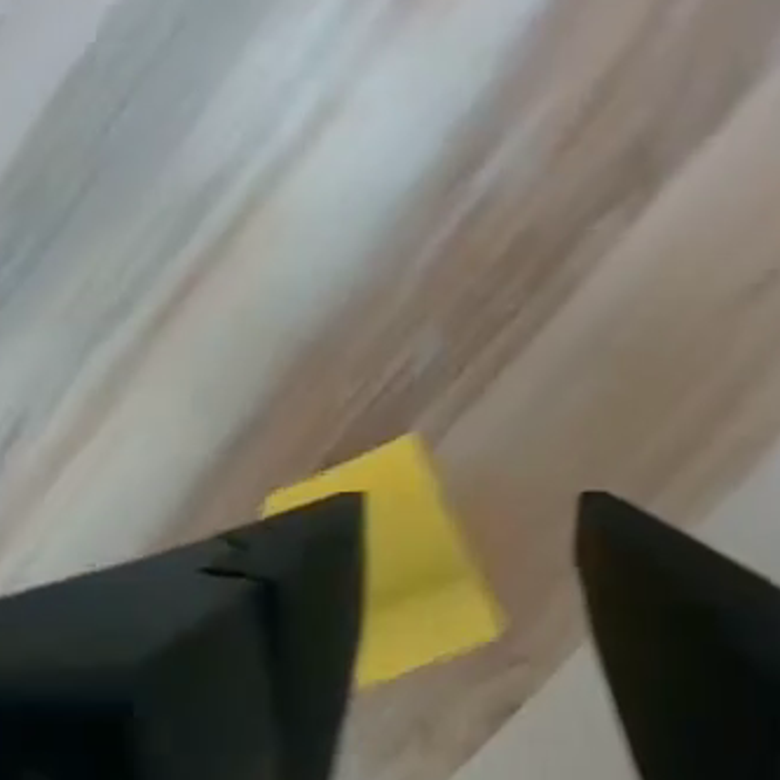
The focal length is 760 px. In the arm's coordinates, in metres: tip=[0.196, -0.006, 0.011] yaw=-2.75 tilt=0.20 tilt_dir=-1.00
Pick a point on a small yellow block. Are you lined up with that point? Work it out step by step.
Small yellow block: pixel (392, 563)
Where the gripper would land: (464, 468)
Gap right in the image ≈ -0.013 m
Gap up in the image ≈ -0.007 m
Image right, in the arm's axes = (cos(yaw), sin(yaw)) = (cos(-2.75), sin(-2.75)) = (-0.924, -0.382)
Image up, in the arm's axes = (-sin(yaw), cos(yaw)) = (0.382, -0.924)
Move = gap right × image right + gap up × image up = -0.013 × (-0.924, -0.382) + (-0.007) × (0.382, -0.924) = (0.009, 0.011) m
Goal = tip + move = (0.196, -0.006) + (0.009, 0.011) = (0.205, 0.005) m
Length of the move = √(0.009² + 0.011²) = 0.014 m
Lined up (within 0.02 m)? 0.014 < 0.02, so yes
